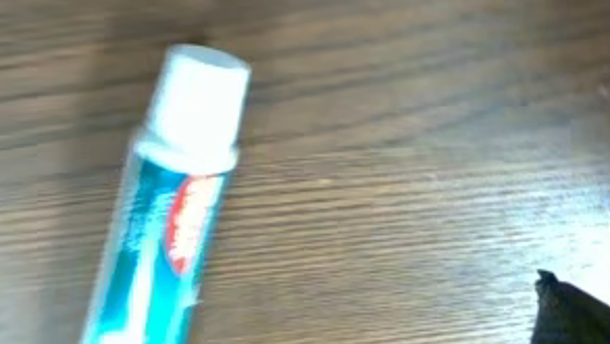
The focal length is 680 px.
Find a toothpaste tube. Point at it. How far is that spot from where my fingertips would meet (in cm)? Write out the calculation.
Where the fingertips would meet: pixel (232, 322), depth ≈ 9.5 cm
Toothpaste tube: pixel (184, 153), depth ≈ 14.8 cm
Ahead = object depth − fingertip depth = 14.8 − 9.5 = 5.3 cm
Right of the fingertips ≈ -1.1 cm
Down from the fingertips ≈ -1.8 cm
Total distance = √(ahead² + right² + down²) = √(5.3² + (-1.1)² + (-1.8)²) = 5.7 cm
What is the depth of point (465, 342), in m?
0.182
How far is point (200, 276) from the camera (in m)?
0.174
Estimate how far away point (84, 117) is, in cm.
16.2
